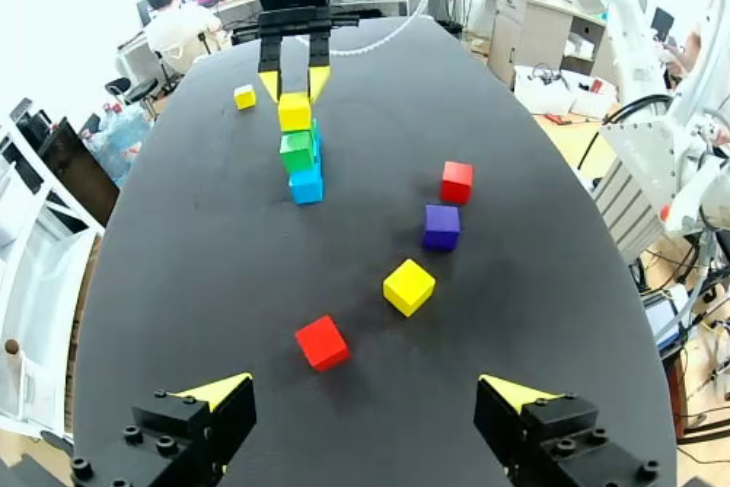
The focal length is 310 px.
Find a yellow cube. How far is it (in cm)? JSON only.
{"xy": [405, 289], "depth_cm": 23.9}
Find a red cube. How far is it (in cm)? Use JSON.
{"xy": [325, 349], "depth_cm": 22.0}
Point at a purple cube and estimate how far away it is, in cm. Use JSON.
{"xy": [442, 217], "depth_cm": 26.9}
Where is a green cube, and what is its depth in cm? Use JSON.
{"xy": [296, 150], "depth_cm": 28.5}
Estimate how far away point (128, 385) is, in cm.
23.5
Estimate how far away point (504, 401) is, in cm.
8.2
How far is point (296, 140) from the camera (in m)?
0.291
